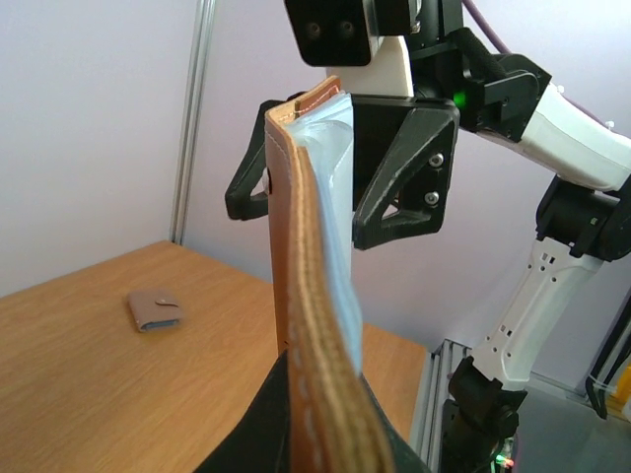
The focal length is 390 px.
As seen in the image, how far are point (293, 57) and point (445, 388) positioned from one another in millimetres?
735

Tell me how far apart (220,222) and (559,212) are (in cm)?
76.3

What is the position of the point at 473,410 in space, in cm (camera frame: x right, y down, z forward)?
(21.3, 23.4, 50.6)

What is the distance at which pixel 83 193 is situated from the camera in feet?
2.46

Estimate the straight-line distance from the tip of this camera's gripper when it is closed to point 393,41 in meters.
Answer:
0.17

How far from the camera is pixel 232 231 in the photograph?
990mm

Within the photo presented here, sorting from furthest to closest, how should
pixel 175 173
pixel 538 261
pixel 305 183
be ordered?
pixel 175 173 > pixel 538 261 > pixel 305 183

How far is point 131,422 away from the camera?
492 mm

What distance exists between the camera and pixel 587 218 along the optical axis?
421mm

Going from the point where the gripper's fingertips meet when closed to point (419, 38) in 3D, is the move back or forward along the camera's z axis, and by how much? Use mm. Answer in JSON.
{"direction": "forward", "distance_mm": 155}

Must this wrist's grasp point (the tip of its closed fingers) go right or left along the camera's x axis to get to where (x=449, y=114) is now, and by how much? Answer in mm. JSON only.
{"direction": "right", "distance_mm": 64}

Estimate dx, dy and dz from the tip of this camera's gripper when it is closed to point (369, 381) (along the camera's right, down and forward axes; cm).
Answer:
(9.9, 22.6, 58.0)

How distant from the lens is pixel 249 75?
876mm

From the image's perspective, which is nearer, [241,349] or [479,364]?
[479,364]

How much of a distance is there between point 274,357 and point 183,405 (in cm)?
18.4

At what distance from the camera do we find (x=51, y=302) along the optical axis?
0.67 metres

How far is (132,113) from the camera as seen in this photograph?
0.80 metres

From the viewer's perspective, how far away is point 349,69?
0.21 metres

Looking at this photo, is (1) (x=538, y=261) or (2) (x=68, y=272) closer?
(1) (x=538, y=261)

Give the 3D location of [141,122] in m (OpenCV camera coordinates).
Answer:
(-0.369, -0.240, 0.827)

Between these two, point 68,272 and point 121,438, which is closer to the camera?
point 121,438

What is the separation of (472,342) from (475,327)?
3.6 centimetres

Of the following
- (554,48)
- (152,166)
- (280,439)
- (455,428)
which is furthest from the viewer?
(152,166)

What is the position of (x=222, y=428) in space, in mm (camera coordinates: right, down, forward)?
(-121, 262, 516)

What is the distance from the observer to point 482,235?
78.2cm

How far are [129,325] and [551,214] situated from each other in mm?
660

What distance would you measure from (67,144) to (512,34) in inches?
32.23
